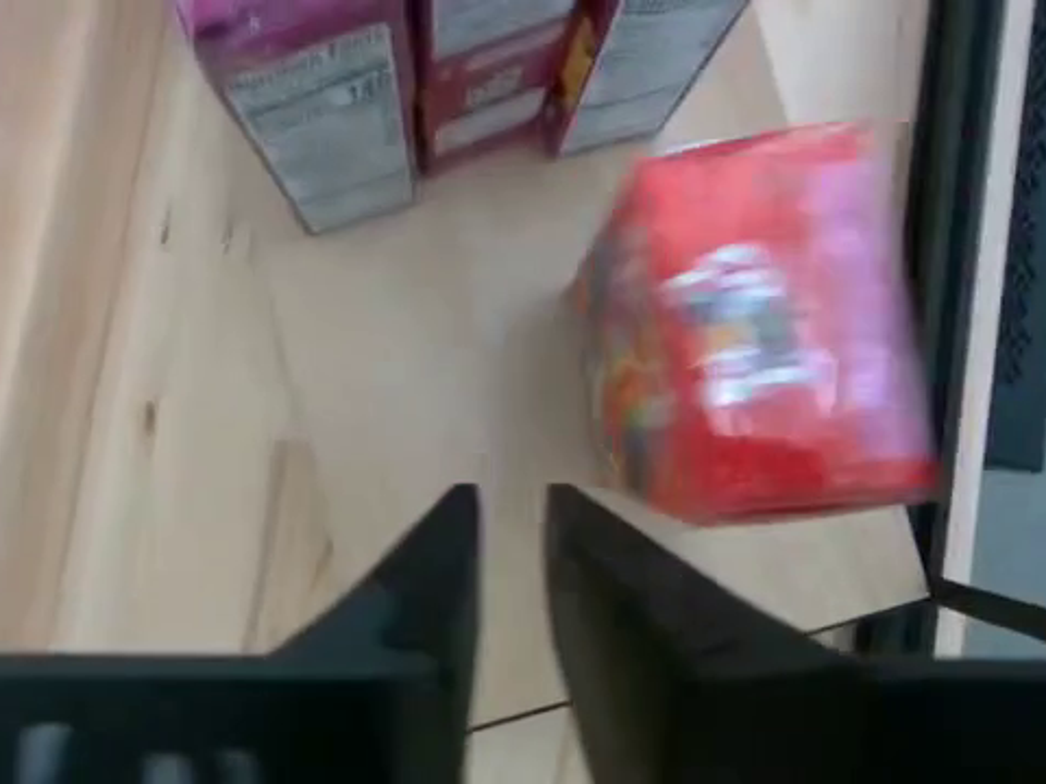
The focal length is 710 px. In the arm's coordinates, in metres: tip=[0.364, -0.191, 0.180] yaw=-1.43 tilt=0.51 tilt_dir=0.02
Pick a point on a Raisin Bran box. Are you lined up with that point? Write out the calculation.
Raisin Bran box: at (493, 42)
Going straight down, the gripper lands at: (437, 504)
Error right in the picture: about 0.005 m
Error up in the picture: about 0.113 m
Picture right, in the arm's axes = (cos(yaw), sin(yaw)) = (cos(-1.43), sin(-1.43)) = (0.140, -0.990)
Picture up, in the arm's axes = (-sin(yaw), cos(yaw)) = (0.990, 0.140)
Move = error right * picture right + error up * picture up = 0.005 * (0.140, -0.990) + 0.113 * (0.990, 0.140) = (0.113, 0.011) m
Goal = tip + move = (0.364, -0.191) + (0.113, 0.011) = (0.477, -0.180) m
Length of the move = sqrt(0.113^2 + 0.011^2) = 0.114 m
Lined up (within 0.02 m)? 0.114 >= 0.02, so no
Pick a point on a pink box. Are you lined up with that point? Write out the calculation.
Pink box: at (303, 57)
Going straight down, the gripper lands at: (437, 504)
Error right in the picture: about -0.037 m
Error up in the picture: about 0.090 m
Picture right, in the arm's axes = (cos(yaw), sin(yaw)) = (cos(-1.43), sin(-1.43)) = (0.140, -0.990)
Picture up, in the arm's axes = (-sin(yaw), cos(yaw)) = (0.990, 0.140)
Move = error right * picture right + error up * picture up = -0.037 * (0.140, -0.990) + 0.090 * (0.990, 0.140) = (0.084, 0.049) m
Goal = tip + move = (0.364, -0.191) + (0.084, 0.049) = (0.448, -0.142) m
Length of the move = sqrt(0.084^2 + 0.049^2) = 0.097 m
Lined up (within 0.02 m)? 0.097 >= 0.02, so no
